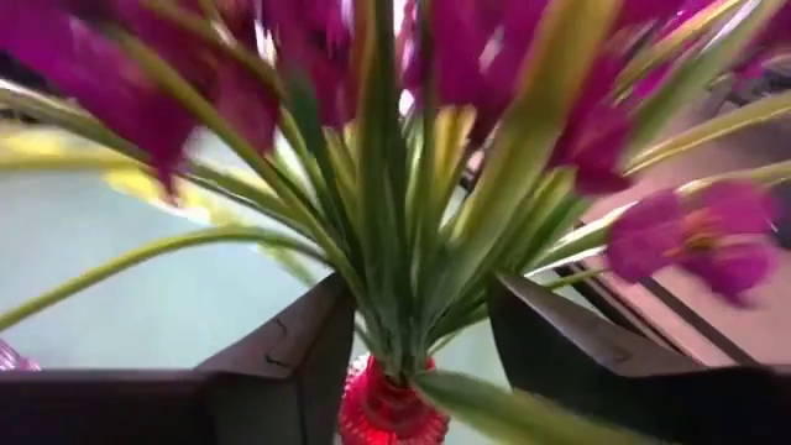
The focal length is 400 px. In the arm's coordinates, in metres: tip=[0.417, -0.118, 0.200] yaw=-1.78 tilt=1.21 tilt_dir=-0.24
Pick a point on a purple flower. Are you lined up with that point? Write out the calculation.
Purple flower: pixel (696, 233)
Going straight down, the gripper lands at: (433, 286)
Error right in the image ≈ 0.061 m
Error up in the image ≈ 0.001 m
Image right, in the arm's axes = (cos(yaw), sin(yaw)) = (cos(-1.78), sin(-1.78)) = (-0.208, -0.978)
Image up, in the arm's axes = (-sin(yaw), cos(yaw)) = (0.978, -0.208)
Move = error right × image right + error up × image up = 0.061 × (-0.208, -0.978) + 0.001 × (0.978, -0.208) = (-0.012, -0.060) m
Goal = tip + move = (0.417, -0.118) + (-0.012, -0.060) = (0.405, -0.178) m
Distance to move = √((-0.012)² + (-0.060)²) = 0.061 m
Lined up (within 0.02 m)? 0.061 ≥ 0.02, so no
